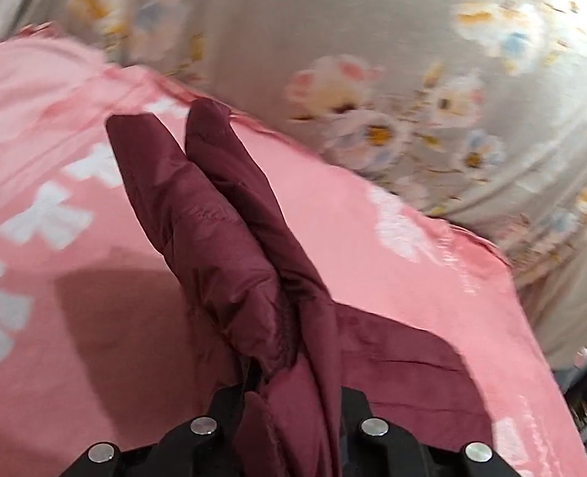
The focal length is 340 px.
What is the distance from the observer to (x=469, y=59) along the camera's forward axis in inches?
25.43

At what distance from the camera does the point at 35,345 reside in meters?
0.206

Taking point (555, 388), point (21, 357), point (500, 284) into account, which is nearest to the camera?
point (21, 357)

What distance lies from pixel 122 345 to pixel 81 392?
59 millimetres

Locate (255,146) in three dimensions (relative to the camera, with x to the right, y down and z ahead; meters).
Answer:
(-0.082, -0.200, 0.718)

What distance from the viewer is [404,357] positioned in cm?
34.8

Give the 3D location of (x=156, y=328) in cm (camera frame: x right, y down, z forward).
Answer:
(-12.4, 8.0, 28.3)

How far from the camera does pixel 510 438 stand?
1.283 ft

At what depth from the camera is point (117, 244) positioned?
341 mm

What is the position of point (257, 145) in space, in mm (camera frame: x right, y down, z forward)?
(-78, -203, 725)

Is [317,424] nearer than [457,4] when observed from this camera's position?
Yes

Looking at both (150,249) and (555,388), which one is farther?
(555,388)

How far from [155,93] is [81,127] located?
241mm

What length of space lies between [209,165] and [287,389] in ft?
0.245

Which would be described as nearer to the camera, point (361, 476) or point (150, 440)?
point (361, 476)

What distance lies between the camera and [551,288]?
0.927 meters

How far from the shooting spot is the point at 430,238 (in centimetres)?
90.4

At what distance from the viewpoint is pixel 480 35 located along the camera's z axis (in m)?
0.597

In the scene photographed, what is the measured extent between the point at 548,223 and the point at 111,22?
1.340m

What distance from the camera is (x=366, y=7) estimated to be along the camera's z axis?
0.560m

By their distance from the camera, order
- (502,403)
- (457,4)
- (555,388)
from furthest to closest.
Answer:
(555,388)
(457,4)
(502,403)

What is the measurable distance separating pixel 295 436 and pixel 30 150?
1.720 feet

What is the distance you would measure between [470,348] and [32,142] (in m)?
0.816
